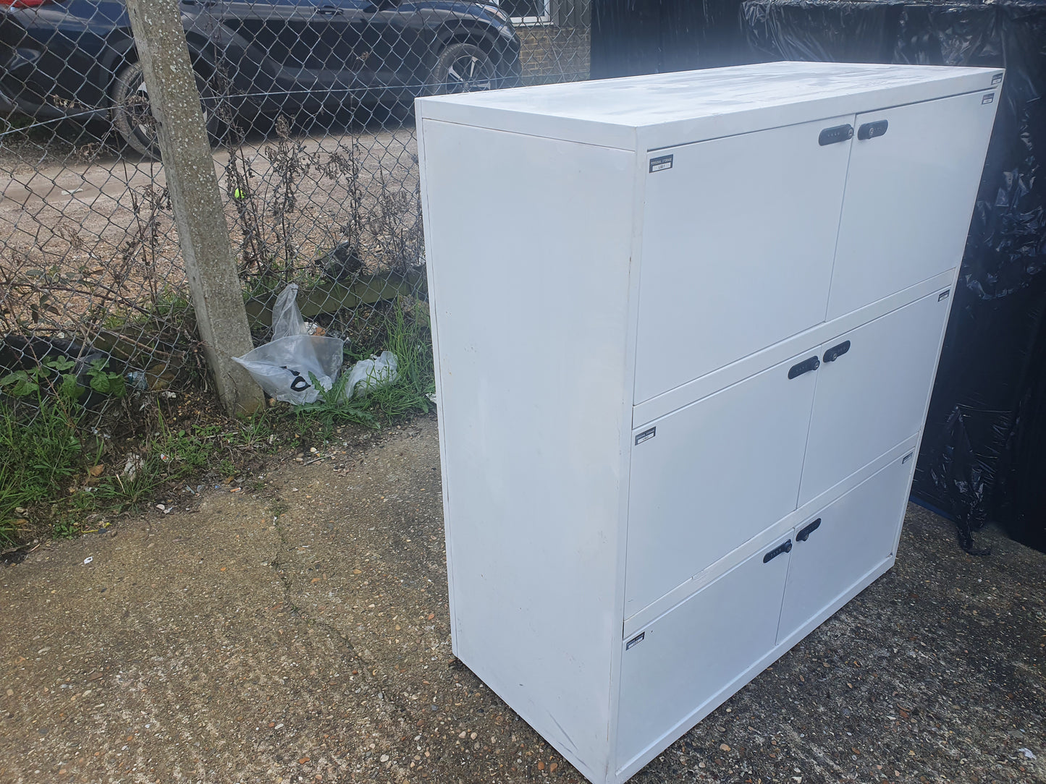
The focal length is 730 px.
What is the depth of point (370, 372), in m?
3.29
